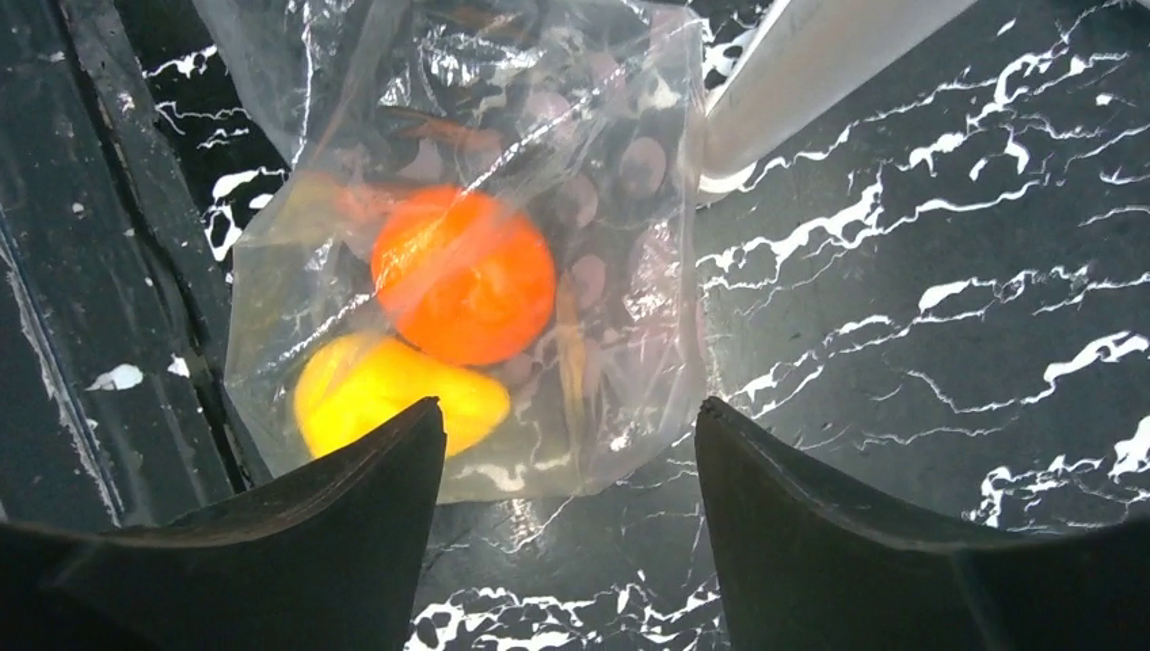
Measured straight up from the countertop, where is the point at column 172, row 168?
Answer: 0.0 cm.
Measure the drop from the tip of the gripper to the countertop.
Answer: 15.1 cm.
